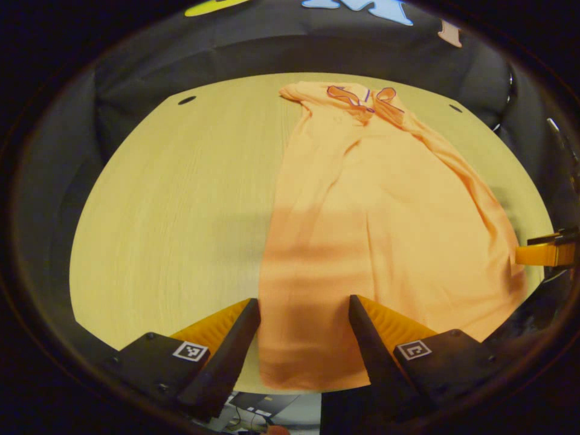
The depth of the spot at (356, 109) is 261 millimeters.
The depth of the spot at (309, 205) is 192 millimeters.
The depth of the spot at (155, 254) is 180 millimeters.
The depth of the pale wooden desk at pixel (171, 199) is 220 millimeters.
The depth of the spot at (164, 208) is 213 millimeters.
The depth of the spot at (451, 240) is 158 millimeters.
